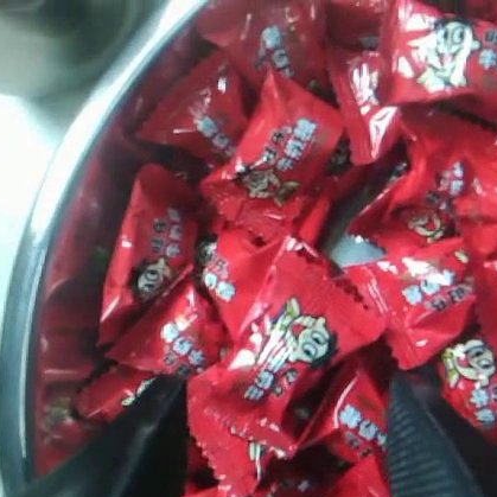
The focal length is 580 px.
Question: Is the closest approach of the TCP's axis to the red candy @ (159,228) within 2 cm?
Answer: No.

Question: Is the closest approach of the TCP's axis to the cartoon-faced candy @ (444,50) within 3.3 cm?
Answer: No.

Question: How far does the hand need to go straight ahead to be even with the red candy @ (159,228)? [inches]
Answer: 1.7 in more.

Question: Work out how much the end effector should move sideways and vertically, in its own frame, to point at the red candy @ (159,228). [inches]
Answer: Aligning the claw with the red candy @ (159,228) in the gripper frame takes 1.3 in to the left and 1.1 in up.

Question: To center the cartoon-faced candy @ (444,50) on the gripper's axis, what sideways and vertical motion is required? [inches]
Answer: Move 1.4 in to the right and 2.8 in up.

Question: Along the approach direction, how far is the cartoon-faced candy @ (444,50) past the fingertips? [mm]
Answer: The cartoon-faced candy @ (444,50) is 37 mm ahead.

